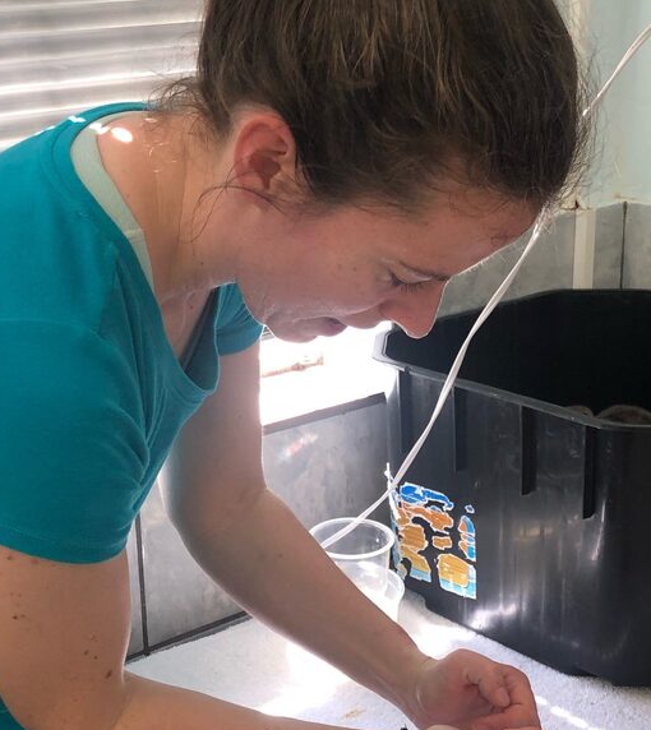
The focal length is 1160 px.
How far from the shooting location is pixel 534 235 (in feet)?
4.05

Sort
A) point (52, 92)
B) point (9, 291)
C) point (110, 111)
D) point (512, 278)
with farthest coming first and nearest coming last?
point (512, 278) > point (52, 92) > point (110, 111) > point (9, 291)

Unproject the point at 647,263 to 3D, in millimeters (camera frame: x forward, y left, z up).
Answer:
(1470, -404, 127)

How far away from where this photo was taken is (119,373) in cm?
65

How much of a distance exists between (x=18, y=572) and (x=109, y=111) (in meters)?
0.32

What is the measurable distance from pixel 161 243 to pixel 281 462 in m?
0.58

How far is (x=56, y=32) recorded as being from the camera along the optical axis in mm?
1040

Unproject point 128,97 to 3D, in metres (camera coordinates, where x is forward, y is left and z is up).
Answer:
(1.10, 0.19, 0.26)

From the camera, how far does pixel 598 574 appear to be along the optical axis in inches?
40.4

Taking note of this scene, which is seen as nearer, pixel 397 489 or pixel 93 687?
pixel 93 687

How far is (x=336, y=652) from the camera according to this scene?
37.9 inches

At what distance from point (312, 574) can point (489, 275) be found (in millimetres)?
543

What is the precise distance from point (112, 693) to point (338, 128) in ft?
1.18

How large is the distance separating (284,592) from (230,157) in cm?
42

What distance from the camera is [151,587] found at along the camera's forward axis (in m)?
1.18

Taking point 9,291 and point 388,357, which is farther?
point 388,357

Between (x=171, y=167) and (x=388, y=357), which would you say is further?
(x=388, y=357)

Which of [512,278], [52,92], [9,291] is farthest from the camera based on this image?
[512,278]

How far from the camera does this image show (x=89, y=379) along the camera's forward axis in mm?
628

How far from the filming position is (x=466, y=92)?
0.63 metres

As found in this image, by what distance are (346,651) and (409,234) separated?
1.36 ft

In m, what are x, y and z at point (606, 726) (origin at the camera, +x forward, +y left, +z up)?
(1.02, -0.24, -0.31)

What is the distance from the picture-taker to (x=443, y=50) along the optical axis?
2.05ft
